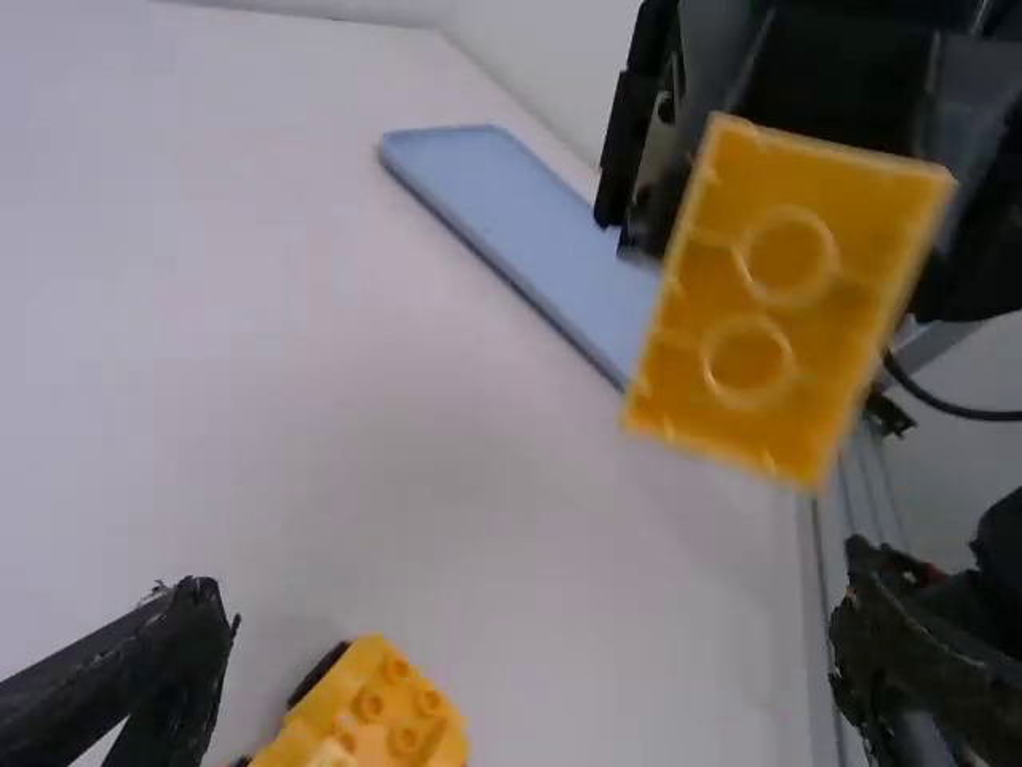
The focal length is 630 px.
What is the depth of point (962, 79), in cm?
12.0
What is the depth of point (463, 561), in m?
0.303
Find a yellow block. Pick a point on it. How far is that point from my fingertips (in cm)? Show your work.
Where the fingertips would meet: at (527, 616), depth ≈ 9.5 cm
Yellow block: at (804, 235), depth ≈ 8.6 cm
Forward = object depth - fingertip depth = 8.6 - 9.5 = -0.9 cm
Right of the fingertips ≈ 3.8 cm
Down from the fingertips ≈ -5.6 cm
Straight-line distance = sqrt(forward^2 + right^2 + down^2) = sqrt((-0.9)^2 + 3.8^2 + (-5.6)^2) = 6.8 cm
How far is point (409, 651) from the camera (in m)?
0.257
